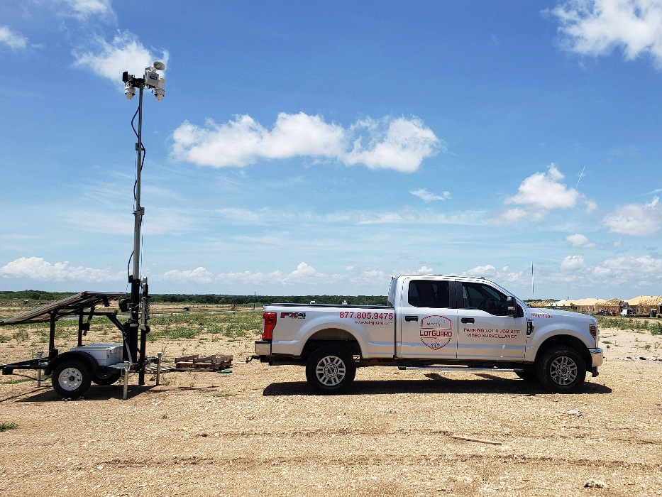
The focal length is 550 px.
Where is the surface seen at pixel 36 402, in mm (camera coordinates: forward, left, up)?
(10401, 5595, -2937)

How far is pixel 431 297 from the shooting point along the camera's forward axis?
1138cm

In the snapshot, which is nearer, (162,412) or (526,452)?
(526,452)

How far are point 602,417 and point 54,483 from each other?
792 centimetres

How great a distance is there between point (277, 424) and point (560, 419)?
14.6ft

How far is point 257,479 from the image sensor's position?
19.6 feet

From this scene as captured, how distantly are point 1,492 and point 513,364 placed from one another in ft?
29.7

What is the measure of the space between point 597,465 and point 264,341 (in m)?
6.29

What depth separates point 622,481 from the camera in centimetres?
593

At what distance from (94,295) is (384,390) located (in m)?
6.23

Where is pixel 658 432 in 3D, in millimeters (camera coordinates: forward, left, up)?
(7925, -4740, -2672)

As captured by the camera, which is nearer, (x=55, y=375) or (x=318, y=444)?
(x=318, y=444)

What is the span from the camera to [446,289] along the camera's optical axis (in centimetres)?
1143

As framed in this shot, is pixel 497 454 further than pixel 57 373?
No

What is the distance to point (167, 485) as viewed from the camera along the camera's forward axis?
582cm

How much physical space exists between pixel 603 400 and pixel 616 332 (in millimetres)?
29972

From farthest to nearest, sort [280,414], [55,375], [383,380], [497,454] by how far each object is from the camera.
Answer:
[383,380] → [55,375] → [280,414] → [497,454]

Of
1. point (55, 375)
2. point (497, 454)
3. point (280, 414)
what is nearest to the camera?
point (497, 454)

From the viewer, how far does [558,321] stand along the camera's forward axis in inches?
445

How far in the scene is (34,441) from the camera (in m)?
7.51

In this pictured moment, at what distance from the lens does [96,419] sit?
347 inches

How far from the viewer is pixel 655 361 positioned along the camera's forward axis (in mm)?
18350

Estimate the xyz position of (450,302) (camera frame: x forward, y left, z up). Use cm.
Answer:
(1133, -247, -111)
